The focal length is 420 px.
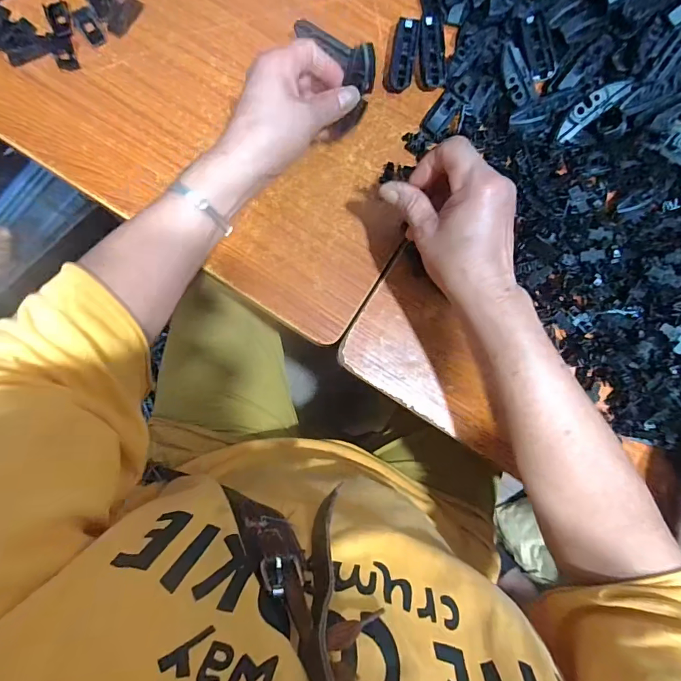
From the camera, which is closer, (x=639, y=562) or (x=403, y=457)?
(x=639, y=562)

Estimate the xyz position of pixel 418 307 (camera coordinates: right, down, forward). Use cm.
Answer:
(7.4, -3.1, 40.2)

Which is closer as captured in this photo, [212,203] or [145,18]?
[212,203]

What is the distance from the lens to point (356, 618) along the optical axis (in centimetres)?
22.4

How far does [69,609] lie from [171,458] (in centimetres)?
26.5

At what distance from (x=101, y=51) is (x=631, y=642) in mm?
620

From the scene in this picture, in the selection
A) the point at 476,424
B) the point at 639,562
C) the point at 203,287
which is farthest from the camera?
the point at 203,287

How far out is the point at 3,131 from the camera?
38.9cm

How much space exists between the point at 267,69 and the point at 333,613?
1.192 ft

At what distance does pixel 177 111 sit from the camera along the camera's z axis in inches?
15.92

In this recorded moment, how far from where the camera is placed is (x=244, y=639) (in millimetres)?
187

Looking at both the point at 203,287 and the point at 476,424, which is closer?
the point at 476,424

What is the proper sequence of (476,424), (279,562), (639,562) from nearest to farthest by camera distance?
(279,562), (639,562), (476,424)

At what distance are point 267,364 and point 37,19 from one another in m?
0.414

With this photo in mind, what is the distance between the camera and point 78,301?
271 mm

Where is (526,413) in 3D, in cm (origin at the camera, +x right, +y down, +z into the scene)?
(13.0, 5.1, 29.5)

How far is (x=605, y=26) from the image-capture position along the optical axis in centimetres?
40.1

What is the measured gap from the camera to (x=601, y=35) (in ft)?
1.317

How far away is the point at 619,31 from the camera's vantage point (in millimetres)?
408

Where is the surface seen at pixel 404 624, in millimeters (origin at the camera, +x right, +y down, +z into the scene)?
(34, 154, 228)

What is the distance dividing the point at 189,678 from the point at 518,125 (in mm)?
468

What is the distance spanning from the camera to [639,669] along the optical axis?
8.72 inches

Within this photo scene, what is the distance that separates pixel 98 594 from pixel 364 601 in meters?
0.134
